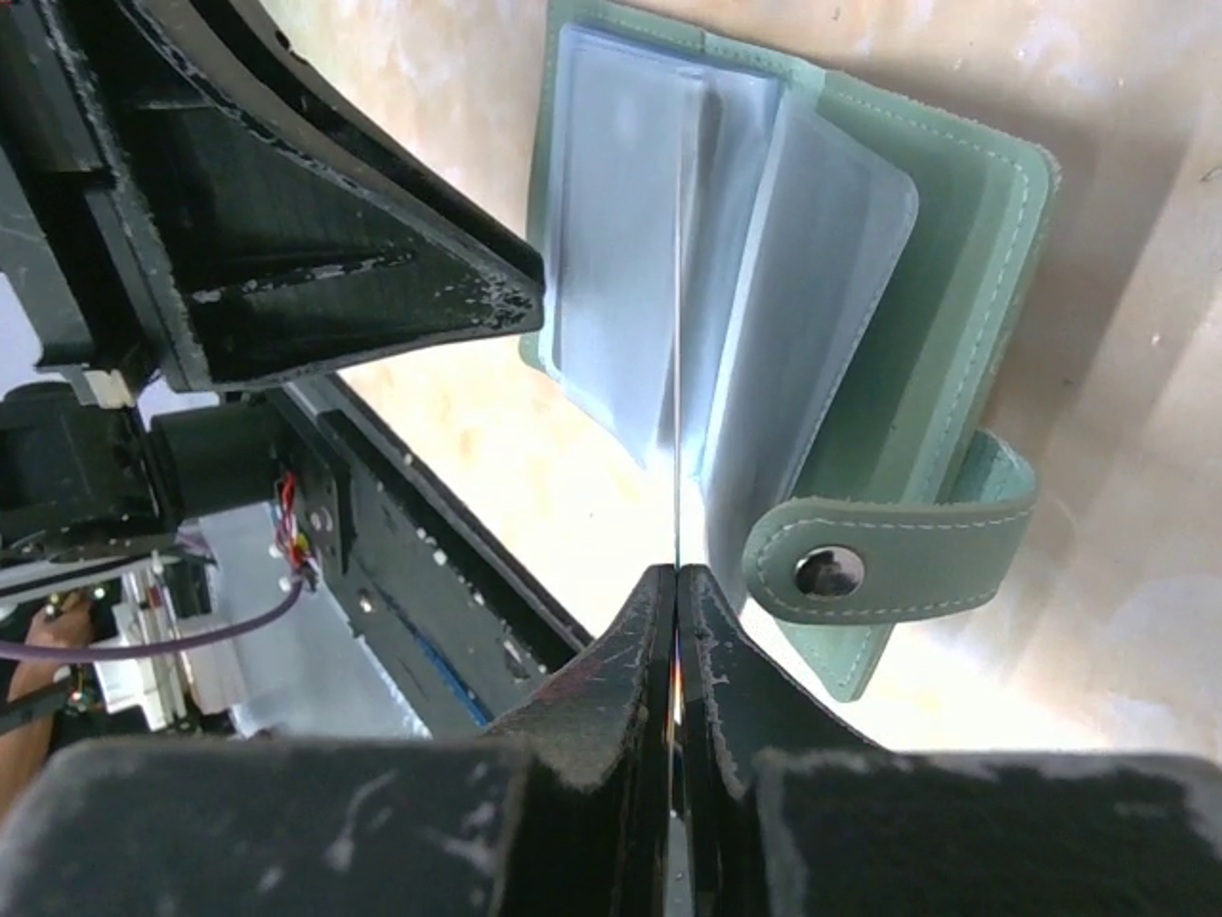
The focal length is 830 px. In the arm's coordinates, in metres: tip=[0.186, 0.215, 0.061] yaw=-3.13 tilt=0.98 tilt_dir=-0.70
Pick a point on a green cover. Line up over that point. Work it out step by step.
Green cover: at (928, 478)
Where the gripper would land: (853, 513)
Offset right in the picture ≈ 0.035 m
Offset up in the picture ≈ 0.023 m
Picture right, in the arm's axes = (cos(yaw), sin(yaw)) = (cos(-3.13), sin(-3.13)) = (-1.000, -0.012)
Picture up, in the arm's axes = (-sin(yaw), cos(yaw)) = (0.012, -1.000)
Move = offset right * picture right + offset up * picture up = 0.035 * (-1.000, -0.012) + 0.023 * (0.012, -1.000) = (-0.035, -0.023) m
Goal = tip + move = (0.186, 0.215) + (-0.035, -0.023) = (0.151, 0.192) m
Distance to move = sqrt((-0.035)^2 + (-0.023)^2) = 0.042 m
Lined up already (within 0.02 m)? 0.042 >= 0.02, so no
